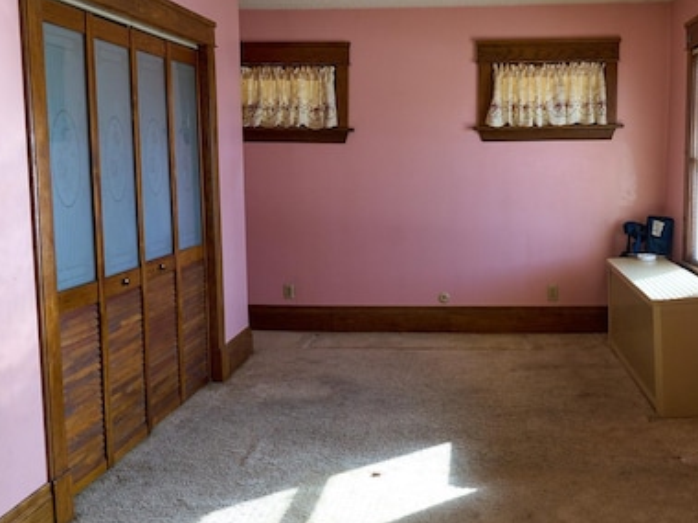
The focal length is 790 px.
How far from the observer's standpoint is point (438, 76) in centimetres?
573

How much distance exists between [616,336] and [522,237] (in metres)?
1.09

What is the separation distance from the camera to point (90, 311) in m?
3.38

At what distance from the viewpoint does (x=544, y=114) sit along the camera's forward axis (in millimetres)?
5607

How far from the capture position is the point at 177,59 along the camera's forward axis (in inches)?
169

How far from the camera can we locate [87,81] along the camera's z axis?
131 inches

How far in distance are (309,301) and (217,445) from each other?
2.40 metres

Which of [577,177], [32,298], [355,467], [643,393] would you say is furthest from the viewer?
[577,177]

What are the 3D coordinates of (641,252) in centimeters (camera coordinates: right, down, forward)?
(208, -6, 540)

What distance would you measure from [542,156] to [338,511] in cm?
348

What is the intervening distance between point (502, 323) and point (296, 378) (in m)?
1.81

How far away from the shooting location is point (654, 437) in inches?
143

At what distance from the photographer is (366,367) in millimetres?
5042

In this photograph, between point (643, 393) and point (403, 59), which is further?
point (403, 59)

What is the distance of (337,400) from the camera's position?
173 inches

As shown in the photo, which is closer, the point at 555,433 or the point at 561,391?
the point at 555,433

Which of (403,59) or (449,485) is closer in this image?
(449,485)

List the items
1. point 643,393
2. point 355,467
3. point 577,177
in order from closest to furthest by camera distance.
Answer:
point 355,467 → point 643,393 → point 577,177

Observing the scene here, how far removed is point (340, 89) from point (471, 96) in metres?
0.97

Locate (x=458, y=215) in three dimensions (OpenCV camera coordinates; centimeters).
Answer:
(83, -35, 586)

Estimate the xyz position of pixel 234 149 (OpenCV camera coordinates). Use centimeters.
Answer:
(-71, -71, 503)

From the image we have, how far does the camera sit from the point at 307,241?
607cm

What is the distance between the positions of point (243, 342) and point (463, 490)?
2392 millimetres
